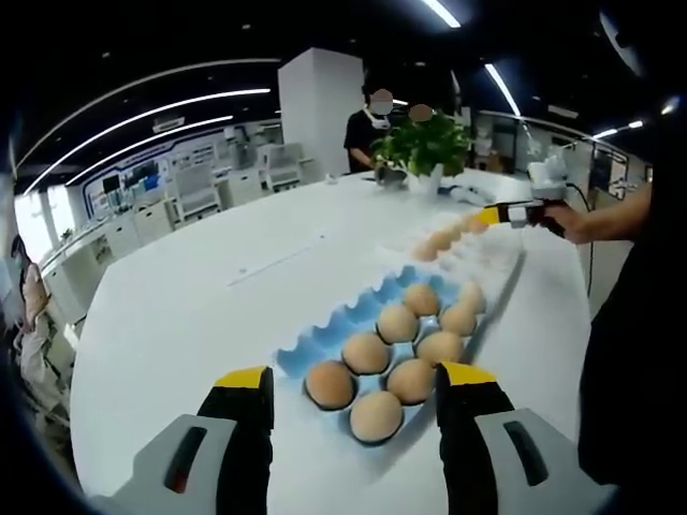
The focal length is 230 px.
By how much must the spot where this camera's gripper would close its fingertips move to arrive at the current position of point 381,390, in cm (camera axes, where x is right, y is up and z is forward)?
(2.9, -5.9, 4.6)

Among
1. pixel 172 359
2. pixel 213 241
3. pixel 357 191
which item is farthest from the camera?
pixel 357 191

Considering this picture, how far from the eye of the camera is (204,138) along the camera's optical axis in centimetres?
484.1

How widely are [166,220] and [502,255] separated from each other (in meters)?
2.60

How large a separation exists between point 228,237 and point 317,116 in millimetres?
2803

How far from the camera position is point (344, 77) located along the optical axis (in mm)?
2635

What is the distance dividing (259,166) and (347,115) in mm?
1502

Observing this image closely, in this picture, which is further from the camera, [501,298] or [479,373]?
[501,298]

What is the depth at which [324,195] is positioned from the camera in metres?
0.88

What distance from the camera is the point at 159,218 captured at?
1676mm

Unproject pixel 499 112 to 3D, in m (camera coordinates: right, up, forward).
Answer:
(4.121, 4.116, 4.257)

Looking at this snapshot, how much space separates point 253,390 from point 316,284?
0.962 ft

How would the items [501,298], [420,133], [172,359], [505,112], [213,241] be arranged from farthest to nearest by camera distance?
[505,112]
[420,133]
[213,241]
[501,298]
[172,359]

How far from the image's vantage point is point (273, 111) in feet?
16.45

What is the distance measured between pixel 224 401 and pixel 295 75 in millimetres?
3952

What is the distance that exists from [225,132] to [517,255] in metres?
7.03

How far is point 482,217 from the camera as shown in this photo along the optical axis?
0.34 m

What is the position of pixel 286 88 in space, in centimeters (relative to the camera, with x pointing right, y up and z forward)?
(-106.6, 285.6, 286.3)

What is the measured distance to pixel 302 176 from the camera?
9.287 ft

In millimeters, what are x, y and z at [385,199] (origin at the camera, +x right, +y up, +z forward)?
(127, 223, 791)

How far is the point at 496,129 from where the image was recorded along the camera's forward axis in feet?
15.38

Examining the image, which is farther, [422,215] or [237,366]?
[422,215]

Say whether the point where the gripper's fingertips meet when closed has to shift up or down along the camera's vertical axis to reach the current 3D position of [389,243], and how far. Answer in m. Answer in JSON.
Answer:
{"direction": "up", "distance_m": 0.084}

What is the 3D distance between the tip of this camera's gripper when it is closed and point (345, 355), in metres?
0.08

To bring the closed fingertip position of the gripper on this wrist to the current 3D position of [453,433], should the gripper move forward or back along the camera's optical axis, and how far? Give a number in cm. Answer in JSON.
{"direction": "back", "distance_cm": 6.6}

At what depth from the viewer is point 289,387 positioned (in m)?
0.21

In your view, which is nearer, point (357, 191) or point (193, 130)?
point (357, 191)
